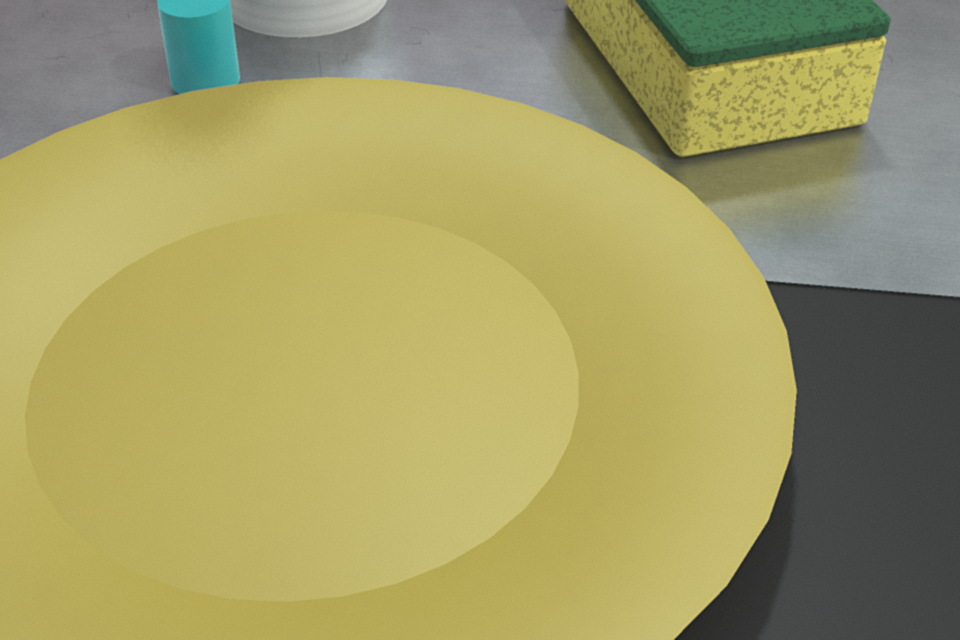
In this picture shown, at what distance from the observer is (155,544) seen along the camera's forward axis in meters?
0.295

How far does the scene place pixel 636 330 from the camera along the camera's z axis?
1.113ft

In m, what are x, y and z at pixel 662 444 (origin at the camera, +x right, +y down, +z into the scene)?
(0.041, 0.028, 0.308)

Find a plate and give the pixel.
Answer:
[373,375]

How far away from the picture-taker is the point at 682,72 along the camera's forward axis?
392 millimetres

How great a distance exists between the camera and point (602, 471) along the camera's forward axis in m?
0.306

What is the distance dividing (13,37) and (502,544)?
274 millimetres

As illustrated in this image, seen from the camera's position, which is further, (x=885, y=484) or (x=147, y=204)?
(x=147, y=204)

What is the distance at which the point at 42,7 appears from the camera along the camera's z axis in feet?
1.560

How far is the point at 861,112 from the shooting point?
0.419m

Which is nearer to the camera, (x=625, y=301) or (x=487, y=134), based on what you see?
(x=625, y=301)

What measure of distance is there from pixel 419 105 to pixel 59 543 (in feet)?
0.569

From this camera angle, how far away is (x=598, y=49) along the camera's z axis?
0.457 meters

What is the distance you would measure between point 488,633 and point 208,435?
0.089 meters

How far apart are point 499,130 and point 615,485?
134mm

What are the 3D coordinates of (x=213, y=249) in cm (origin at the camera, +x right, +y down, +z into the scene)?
(-7.3, -1.9, 37.0)

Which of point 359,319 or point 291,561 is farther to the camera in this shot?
point 359,319

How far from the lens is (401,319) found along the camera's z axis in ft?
1.147
